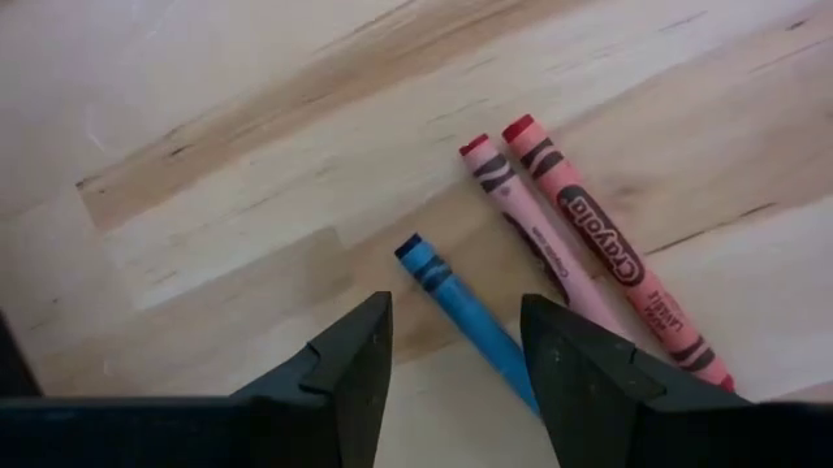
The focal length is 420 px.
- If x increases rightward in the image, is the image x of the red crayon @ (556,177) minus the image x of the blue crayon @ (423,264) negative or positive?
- Positive.
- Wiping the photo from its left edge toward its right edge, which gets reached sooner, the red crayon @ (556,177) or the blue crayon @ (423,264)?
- The blue crayon.
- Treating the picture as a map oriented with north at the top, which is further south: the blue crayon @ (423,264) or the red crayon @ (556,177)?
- The blue crayon.
